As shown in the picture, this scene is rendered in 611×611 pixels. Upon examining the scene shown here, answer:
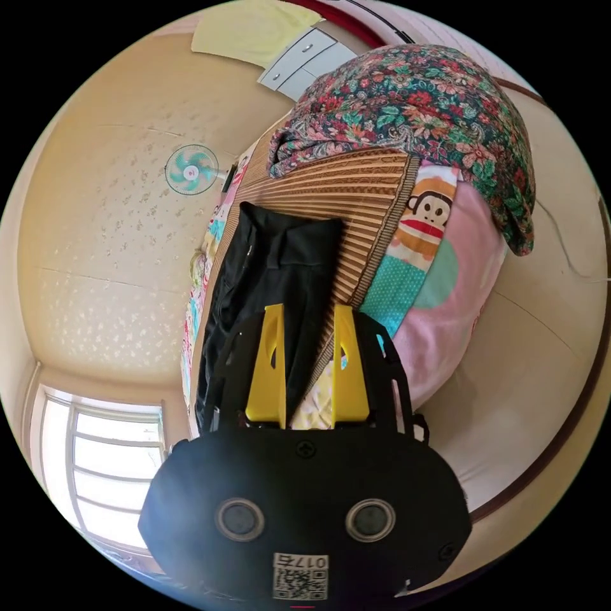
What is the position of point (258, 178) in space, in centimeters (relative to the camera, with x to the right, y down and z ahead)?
(-14.5, -39.8, 43.8)

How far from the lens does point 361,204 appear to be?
0.152 m

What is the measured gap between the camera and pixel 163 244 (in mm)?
1087

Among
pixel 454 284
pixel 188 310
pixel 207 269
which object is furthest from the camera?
pixel 188 310

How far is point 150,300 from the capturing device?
1.223 meters

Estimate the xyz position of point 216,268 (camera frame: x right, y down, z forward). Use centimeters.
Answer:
(-37.2, -18.2, 67.7)

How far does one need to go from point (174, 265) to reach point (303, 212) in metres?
1.487

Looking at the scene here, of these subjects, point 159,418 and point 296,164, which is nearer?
point 296,164

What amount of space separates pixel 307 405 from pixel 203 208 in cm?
153.1

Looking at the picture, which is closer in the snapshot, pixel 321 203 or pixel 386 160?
pixel 386 160

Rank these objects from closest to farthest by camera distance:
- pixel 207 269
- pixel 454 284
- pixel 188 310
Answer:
pixel 454 284 → pixel 207 269 → pixel 188 310

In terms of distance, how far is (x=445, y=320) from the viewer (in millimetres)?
113

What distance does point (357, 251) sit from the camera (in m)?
0.154

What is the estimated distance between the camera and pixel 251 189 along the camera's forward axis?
46.3 cm

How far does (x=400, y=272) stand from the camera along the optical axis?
12.3 centimetres

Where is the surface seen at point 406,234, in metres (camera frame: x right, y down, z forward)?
(0.077, -0.060, 0.119)

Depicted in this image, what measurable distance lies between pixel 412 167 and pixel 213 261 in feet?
2.782

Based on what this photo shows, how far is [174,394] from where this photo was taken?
164.0 centimetres

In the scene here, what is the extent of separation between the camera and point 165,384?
166.8 centimetres

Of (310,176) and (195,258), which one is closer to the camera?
(310,176)

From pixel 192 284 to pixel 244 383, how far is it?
1.654 meters

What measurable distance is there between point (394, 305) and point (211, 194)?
154.5 centimetres

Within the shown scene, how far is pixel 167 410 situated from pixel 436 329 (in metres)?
2.378
